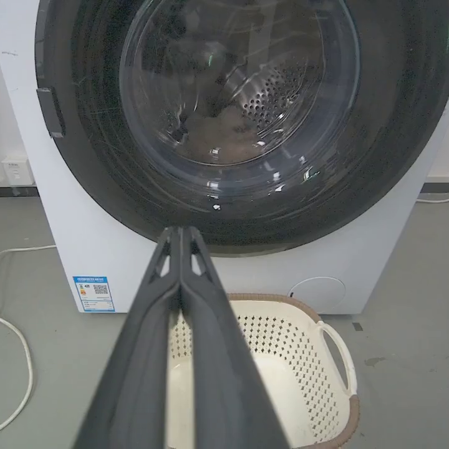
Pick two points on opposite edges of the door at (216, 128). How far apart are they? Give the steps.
Actual size ≈ 48.9 cm
Endpoints: (47, 128), (434, 128)
Size in pixels = 434 - 47 = 387 px
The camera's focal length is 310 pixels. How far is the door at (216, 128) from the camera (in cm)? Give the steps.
Distance = focal length · actual size / size in pixels = 310 · 48.9 / 387 = 39.2 cm
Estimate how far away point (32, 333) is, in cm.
67.2
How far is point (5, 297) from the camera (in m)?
0.76
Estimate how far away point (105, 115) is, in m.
0.41
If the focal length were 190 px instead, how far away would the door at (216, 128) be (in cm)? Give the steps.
Distance = focal length · actual size / size in pixels = 190 · 48.9 / 387 = 24.0 cm
